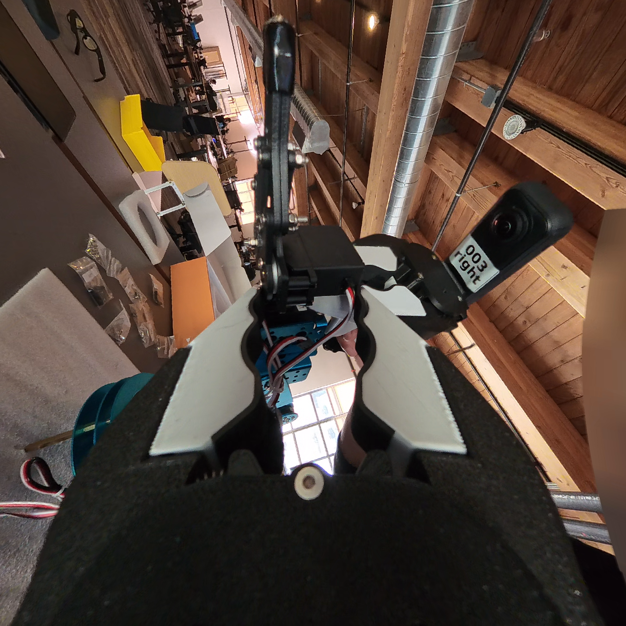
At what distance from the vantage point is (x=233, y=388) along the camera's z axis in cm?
7.6

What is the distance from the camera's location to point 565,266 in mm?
1703

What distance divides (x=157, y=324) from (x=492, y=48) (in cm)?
313.8

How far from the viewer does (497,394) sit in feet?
8.65

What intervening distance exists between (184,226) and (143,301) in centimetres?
329.4

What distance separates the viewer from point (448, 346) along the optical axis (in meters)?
3.70

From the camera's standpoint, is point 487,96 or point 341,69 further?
point 341,69

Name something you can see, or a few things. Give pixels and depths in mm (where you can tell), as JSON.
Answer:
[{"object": "foam sheet", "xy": [51, 339], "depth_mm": 254}, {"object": "teal disc", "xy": [98, 423]}, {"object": "black servo", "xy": [321, 259], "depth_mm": 126}, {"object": "orange box", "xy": [193, 297], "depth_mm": 572}]

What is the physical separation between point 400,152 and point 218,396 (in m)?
2.96

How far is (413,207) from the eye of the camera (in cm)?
348.2

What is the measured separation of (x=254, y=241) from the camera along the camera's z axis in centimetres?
13.1

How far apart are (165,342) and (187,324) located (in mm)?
68

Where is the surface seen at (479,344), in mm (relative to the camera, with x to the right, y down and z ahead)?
(1701, 318, 2684)

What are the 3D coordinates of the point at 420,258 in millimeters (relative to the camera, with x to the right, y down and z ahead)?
(89, -45, 219)

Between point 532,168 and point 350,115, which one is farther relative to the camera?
point 350,115

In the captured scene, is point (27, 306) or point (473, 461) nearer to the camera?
point (473, 461)

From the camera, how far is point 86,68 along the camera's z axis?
3.416ft

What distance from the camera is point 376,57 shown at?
353.0cm
